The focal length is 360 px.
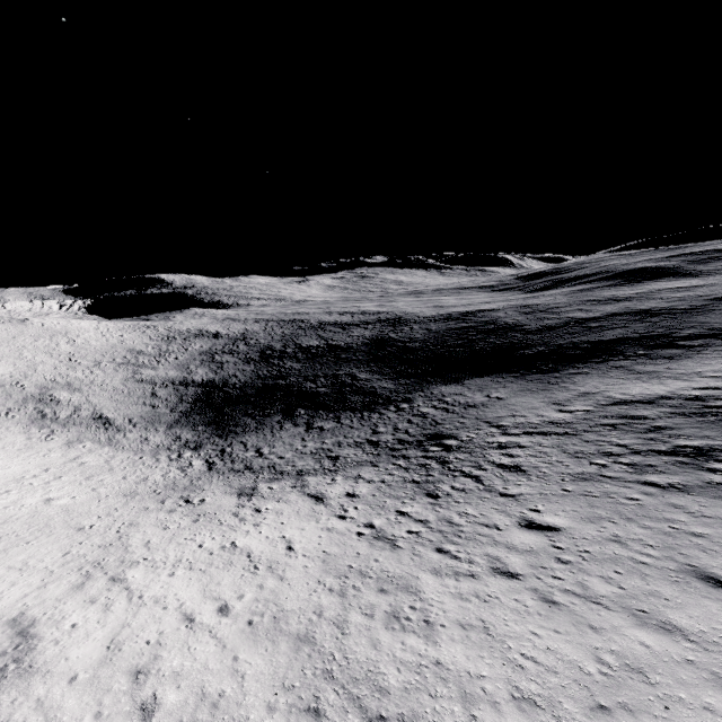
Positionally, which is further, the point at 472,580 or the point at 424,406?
the point at 424,406

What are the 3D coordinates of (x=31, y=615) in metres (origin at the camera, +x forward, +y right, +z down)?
(11.83, -10.81, 8.34)

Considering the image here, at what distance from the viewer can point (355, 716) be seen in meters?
7.14

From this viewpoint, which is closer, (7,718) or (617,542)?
(7,718)

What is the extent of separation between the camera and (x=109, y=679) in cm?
873

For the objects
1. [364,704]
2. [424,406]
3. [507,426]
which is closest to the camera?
[364,704]

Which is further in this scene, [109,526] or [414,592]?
[109,526]

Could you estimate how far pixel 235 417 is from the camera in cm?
4553

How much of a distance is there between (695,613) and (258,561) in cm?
1346

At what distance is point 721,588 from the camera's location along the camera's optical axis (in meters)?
8.99

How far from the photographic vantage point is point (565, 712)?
6695mm

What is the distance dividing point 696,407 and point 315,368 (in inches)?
1823

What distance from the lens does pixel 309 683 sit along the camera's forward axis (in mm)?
8086

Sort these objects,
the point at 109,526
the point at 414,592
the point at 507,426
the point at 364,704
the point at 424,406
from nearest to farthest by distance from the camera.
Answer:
1. the point at 364,704
2. the point at 414,592
3. the point at 109,526
4. the point at 507,426
5. the point at 424,406

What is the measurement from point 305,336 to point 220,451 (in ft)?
149

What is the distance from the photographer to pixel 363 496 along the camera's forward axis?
19781 millimetres

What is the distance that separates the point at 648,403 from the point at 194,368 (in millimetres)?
62402

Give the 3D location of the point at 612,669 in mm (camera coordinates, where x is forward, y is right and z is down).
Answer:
(7387, 5136, 6313)

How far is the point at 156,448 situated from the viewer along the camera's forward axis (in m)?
39.5

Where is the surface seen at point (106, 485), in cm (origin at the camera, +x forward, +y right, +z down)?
(2919, -2057, 1008)

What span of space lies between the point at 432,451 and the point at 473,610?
50.1ft

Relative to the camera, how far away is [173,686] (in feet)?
27.4

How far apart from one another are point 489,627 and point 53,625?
13.0 meters
